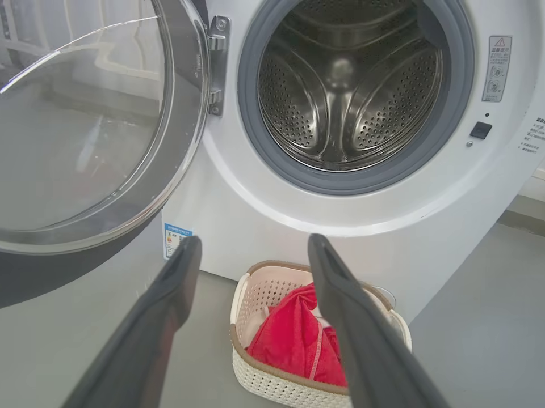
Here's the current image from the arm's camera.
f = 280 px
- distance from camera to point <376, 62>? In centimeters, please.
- 69.6 cm.
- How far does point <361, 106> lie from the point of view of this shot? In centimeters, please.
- 75.6 cm.
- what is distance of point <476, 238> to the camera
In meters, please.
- 0.492 m.
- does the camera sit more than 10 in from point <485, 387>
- Yes.
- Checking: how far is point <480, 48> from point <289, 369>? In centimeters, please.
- 54.3 cm.
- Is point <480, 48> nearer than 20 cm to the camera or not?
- No.
